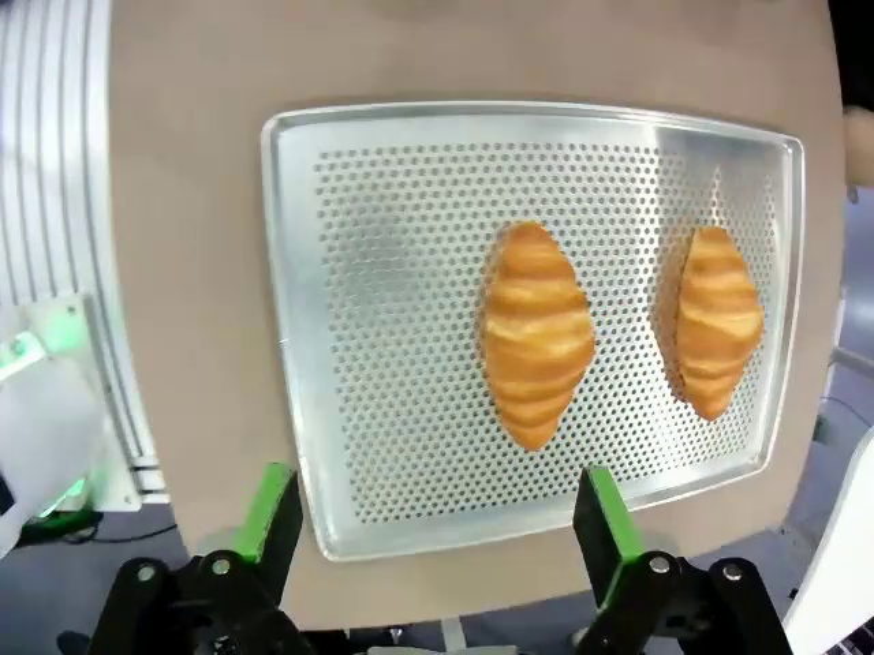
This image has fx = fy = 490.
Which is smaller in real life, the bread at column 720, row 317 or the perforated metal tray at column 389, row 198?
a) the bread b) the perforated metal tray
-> a
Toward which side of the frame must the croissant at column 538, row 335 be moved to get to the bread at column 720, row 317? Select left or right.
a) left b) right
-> b
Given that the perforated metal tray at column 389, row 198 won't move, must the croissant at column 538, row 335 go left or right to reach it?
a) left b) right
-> a
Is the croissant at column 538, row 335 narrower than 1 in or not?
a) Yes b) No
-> b
